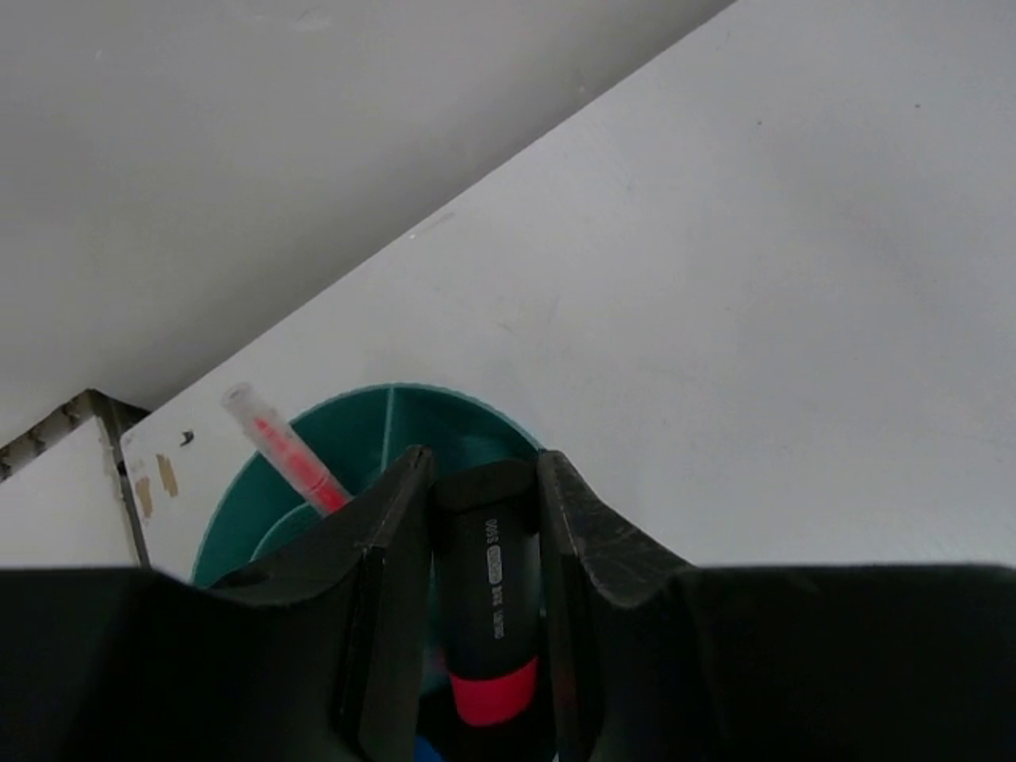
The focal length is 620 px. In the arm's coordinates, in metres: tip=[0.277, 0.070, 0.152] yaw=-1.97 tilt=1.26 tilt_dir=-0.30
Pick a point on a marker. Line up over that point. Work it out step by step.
Marker: at (486, 548)
Where the gripper would land: (487, 457)
Gap right in the image ≈ 0.000 m
Gap up in the image ≈ -0.022 m
Image right, in the arm's axes = (cos(yaw), sin(yaw)) = (cos(-1.97), sin(-1.97)) = (-0.389, -0.921)
Image up, in the arm's axes = (-sin(yaw), cos(yaw)) = (0.921, -0.389)
Move = gap right × image right + gap up × image up = 0.000 × (-0.389, -0.921) + (-0.022) × (0.921, -0.389) = (-0.020, 0.009) m
Target = tip + move = (0.277, 0.070) + (-0.020, 0.009) = (0.257, 0.079) m
Length of the move = √((-0.020)² + 0.009²) = 0.022 m
Lined up to begin with (within 0.02 m)? 0.022 ≥ 0.02, so no
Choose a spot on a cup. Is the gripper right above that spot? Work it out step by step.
Cup: at (397, 407)
Where the gripper would land: (487, 457)
Gap right in the image ≈ -0.050 m
Gap up in the image ≈ 0.033 m
Image right, in the arm's axes = (cos(yaw), sin(yaw)) = (cos(-1.97), sin(-1.97)) = (-0.389, -0.921)
Image up, in the arm's axes = (-sin(yaw), cos(yaw)) = (0.921, -0.389)
Move = gap right × image right + gap up × image up = -0.050 × (-0.389, -0.921) + 0.033 × (0.921, -0.389) = (0.050, 0.033) m
Target = tip + move = (0.277, 0.070) + (0.050, 0.033) = (0.327, 0.103) m
Length of the move = √(0.050² + 0.033²) = 0.060 m
Lined up (within 0.02 m)? 0.060 ≥ 0.02, so no
